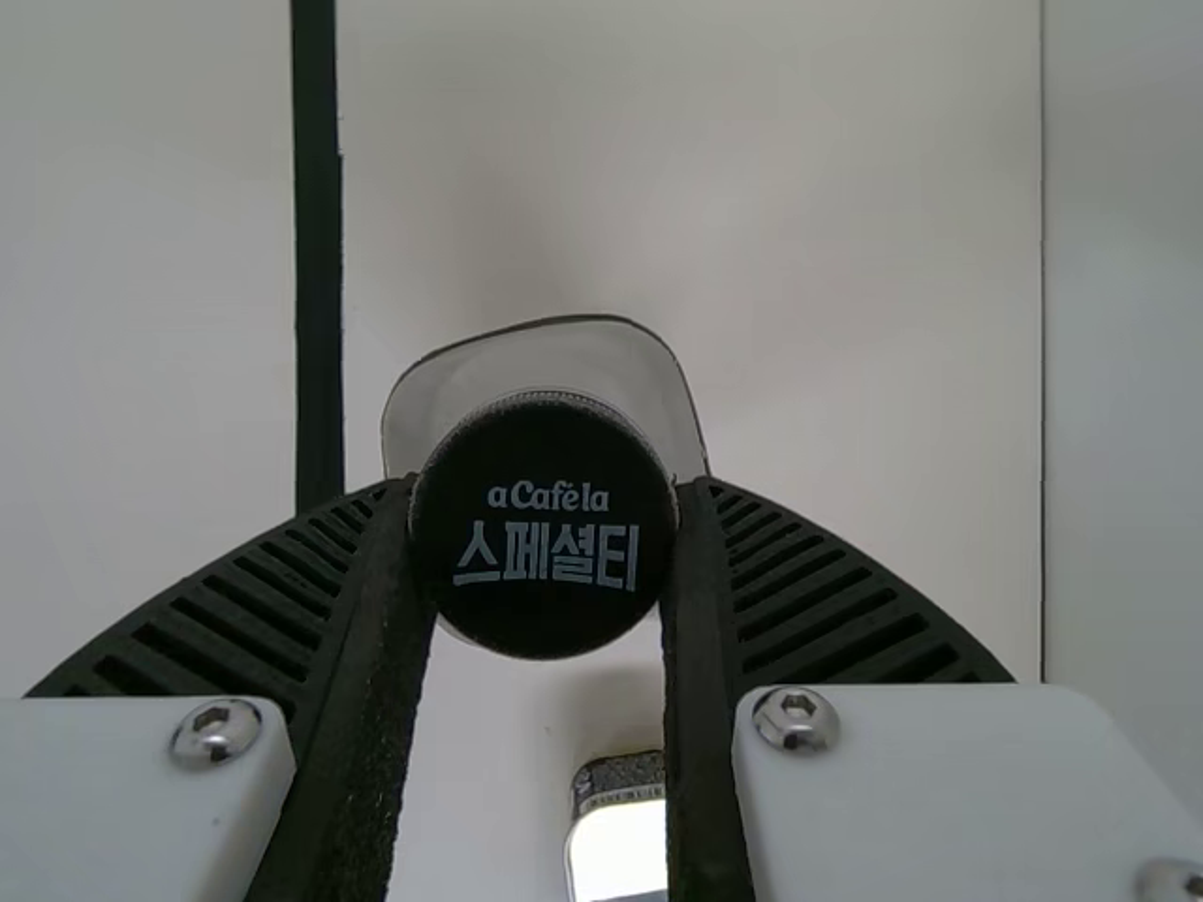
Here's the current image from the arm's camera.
Looking at the black cap near column 546, row 502, how wide is it? Report lengths in inches.
Looks like 1.5 inches.
